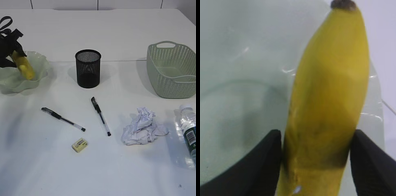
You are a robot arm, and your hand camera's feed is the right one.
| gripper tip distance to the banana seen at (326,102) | 1.6 inches. |
